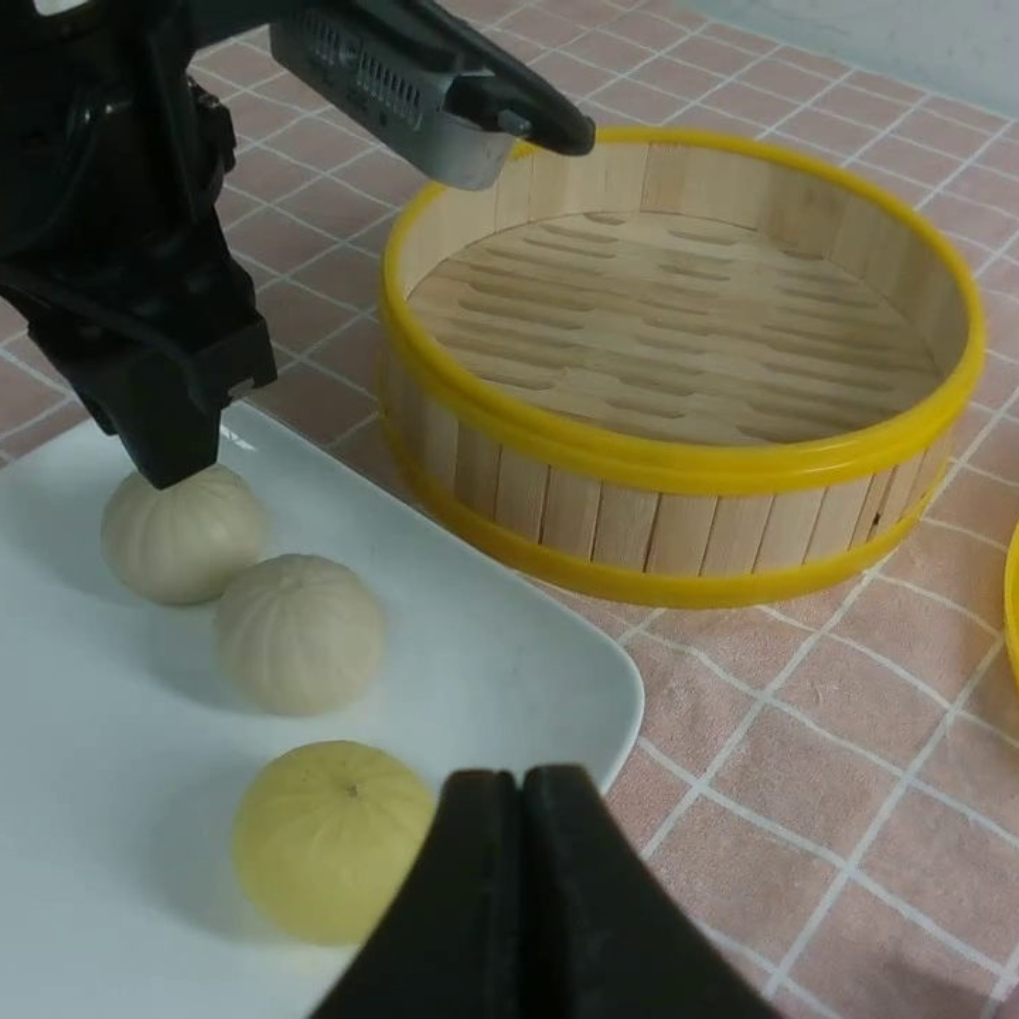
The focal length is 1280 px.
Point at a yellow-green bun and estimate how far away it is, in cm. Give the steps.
Pixel: (331, 837)
Opposite edges: (275, 925), (373, 747)
Size in pixels = sqrt((373 - 275)^2 + (925 - 747)^2) = 203 px
Actual size: about 5.3 cm
Distance = focal length * actual size / size in pixels = 1280 * 5.3 / 203 = 33.4 cm
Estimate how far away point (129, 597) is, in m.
0.43
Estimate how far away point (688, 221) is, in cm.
57.2
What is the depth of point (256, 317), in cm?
31.7
